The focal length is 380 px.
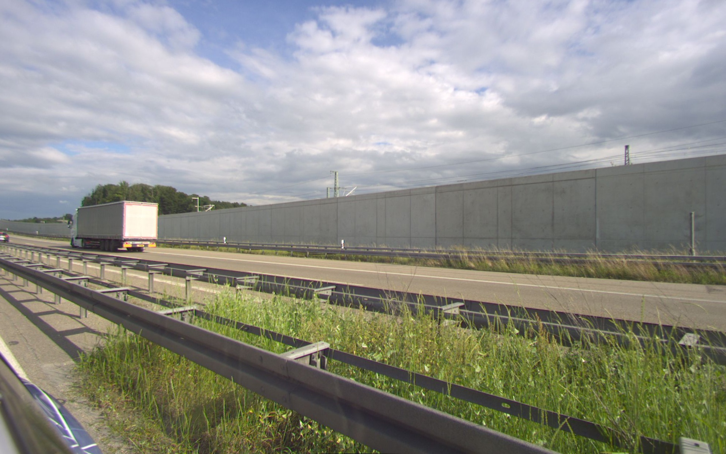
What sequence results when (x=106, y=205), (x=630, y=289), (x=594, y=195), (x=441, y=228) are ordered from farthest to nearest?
(x=106, y=205)
(x=441, y=228)
(x=594, y=195)
(x=630, y=289)

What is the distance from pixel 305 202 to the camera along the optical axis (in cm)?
3682

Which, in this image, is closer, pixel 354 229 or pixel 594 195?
pixel 594 195

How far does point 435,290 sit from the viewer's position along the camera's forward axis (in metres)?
10.5

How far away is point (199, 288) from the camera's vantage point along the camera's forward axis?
10.4 metres

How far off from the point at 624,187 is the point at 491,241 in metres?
7.70

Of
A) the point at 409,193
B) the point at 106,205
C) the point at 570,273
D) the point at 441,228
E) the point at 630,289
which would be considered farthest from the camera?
the point at 106,205

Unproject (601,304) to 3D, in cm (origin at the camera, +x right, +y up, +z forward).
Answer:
(548, -172, 847)

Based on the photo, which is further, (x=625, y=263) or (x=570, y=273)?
(x=570, y=273)

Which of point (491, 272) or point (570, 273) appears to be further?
point (491, 272)

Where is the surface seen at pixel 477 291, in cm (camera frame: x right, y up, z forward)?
(331, -178, 1040)

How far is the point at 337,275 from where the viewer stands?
14652 mm

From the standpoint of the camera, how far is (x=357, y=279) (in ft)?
43.4

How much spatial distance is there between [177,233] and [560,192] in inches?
1920

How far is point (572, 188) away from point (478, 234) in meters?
6.12

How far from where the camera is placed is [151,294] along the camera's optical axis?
913 cm

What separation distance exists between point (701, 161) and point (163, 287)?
23569mm

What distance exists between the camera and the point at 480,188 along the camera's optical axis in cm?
2515

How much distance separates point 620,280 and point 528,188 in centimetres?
1010

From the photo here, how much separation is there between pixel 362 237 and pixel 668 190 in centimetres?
2018

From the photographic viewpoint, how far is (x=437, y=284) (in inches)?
480

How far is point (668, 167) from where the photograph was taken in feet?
61.6

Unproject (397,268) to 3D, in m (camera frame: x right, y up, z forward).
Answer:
(2.13, -2.16, 19.84)
